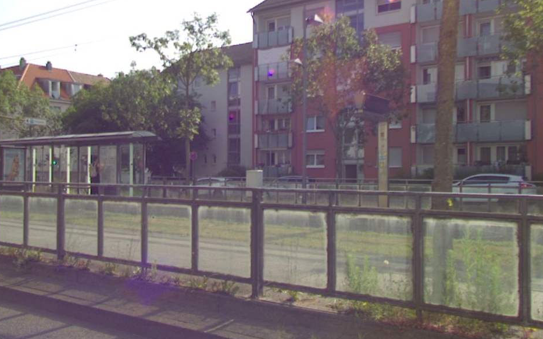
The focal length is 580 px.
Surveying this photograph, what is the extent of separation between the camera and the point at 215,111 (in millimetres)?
56053

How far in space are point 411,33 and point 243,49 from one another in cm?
2177

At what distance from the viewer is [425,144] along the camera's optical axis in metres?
41.4

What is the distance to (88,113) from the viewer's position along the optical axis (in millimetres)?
51230

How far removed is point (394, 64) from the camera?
2960 cm

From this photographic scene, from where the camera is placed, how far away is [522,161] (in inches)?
1474

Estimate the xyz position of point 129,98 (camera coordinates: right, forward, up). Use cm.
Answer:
(-963, 3829, 469)

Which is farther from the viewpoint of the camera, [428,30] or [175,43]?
[428,30]

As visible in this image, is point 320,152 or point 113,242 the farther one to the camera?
point 320,152

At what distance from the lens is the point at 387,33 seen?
41837 millimetres

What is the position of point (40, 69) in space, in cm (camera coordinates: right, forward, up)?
(-2854, 6832, 1208)

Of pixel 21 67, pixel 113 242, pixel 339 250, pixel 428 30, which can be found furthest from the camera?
pixel 21 67

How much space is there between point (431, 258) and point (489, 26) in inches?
1300

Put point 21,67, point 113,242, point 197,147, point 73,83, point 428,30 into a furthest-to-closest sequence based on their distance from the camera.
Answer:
1. point 73,83
2. point 21,67
3. point 197,147
4. point 428,30
5. point 113,242

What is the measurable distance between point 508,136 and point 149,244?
33342mm

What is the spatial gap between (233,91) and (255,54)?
1019 cm

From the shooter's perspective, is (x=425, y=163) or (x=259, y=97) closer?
(x=425, y=163)

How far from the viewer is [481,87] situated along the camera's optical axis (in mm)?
38362

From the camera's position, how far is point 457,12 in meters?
4.90

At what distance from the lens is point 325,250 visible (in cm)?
1060

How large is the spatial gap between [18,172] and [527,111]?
29.4 m

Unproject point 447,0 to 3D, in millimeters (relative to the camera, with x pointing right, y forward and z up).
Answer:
(1414, 5016, 1347)

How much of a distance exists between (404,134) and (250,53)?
20703 millimetres
